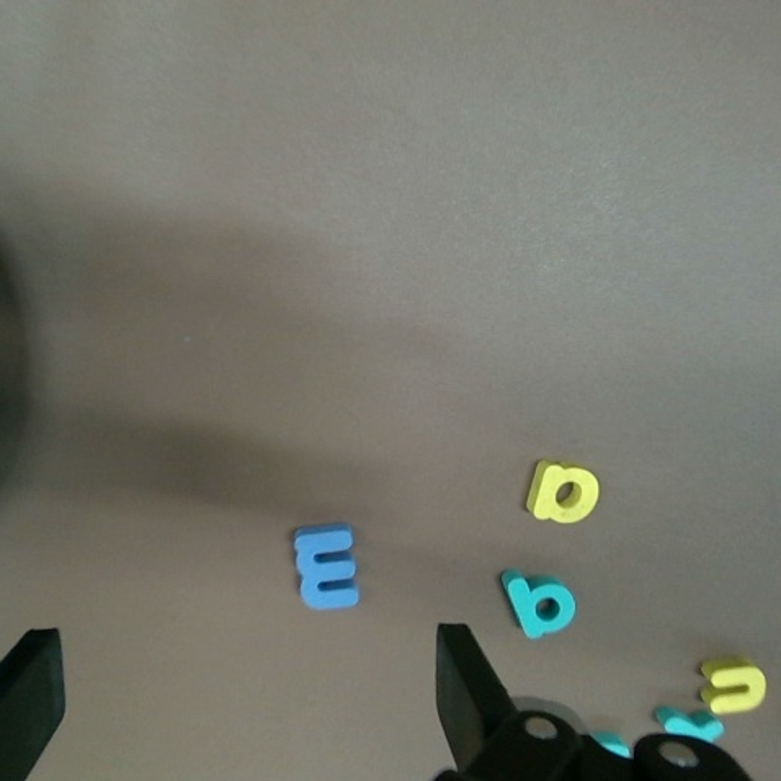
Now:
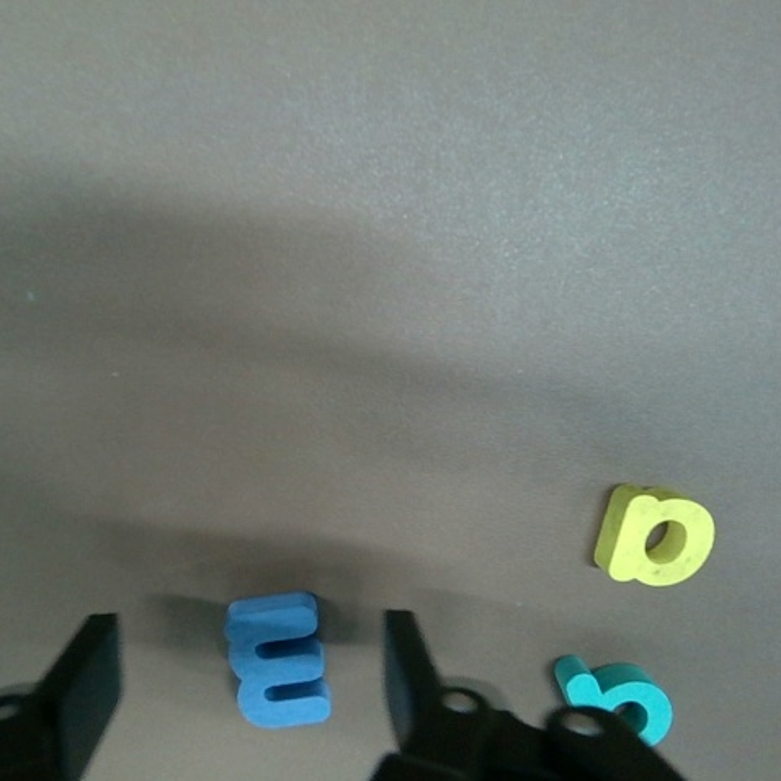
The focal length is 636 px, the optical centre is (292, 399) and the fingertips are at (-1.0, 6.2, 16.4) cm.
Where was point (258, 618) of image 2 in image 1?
[315, 537]
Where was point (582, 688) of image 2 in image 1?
[517, 588]
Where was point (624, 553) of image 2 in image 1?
[543, 501]
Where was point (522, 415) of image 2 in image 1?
[481, 414]
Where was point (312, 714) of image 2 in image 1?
[347, 601]
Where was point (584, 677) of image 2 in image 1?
[518, 580]
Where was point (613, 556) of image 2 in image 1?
[536, 503]
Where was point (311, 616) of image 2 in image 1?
[348, 538]
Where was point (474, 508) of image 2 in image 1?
[451, 472]
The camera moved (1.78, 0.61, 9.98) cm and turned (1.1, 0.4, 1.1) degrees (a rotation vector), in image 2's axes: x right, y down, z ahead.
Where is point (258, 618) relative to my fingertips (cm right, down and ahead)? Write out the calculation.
Same point in image 1: (315, 537)
Lens distortion: small
With the camera's turn undone = (315, 537) rotated by (-1.1, -0.4, -1.1) degrees = (313, 549)
Shift in y = 549 - 618 = -69 px
Pixels from centre = 549 - 399 = 150 px
Depth = (focal length · move down - pixels from centre · move ahead) / shift = (636 · 0.61 - 150 · 9.98) / (-69) = (387.96 - 1497) / (-69) = -1109.04 / (-69) = 16.1 cm
Right of the camera = (x - centre x) · depth / focal length = (258 - 292) · 16.1 / 636 = -0.9 cm
Down from the camera = (y - centre y) · depth / focal length = (618 - 399) · 16.1 / 636 = 5.5 cm
From the fingertips = (right, down, depth) - fingertips = (-0.9, 5.5, 16.1) - (-1.0, 6.2, 16.4) = (0.1, -0.7, -0.3) cm
Would closing now pinch that exact spot? yes
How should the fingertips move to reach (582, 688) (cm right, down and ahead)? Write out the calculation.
Same point in image 1: (517, 588)
Lens distortion: small
With the camera's turn undone = (517, 588) rotated by (-1.1, -0.4, -1.1) degrees = (517, 597)
Shift in y = 597 - 688 = -91 px
Pixels from centre = 597 - 399 = 198 px
Depth = (focal length · move down - pixels from centre · move ahead) / shift = (636 · 0.61 - 198 · 9.98) / (-91) = (387.96 - 1976.04) / (-91) = -1588.08 / (-91) = 17.5 cm
Right of the camera ≈ 8.1 cm
Down from the camera ≈ 8.1 cm
From the fingertips = (right, down, depth) - fingertips = (8.1, 8.1, 17.5) - (-1.0, 6.2, 16.4) = (9.1, 1.9, 1.1) cm
Would closing now pinch that exact spot? no
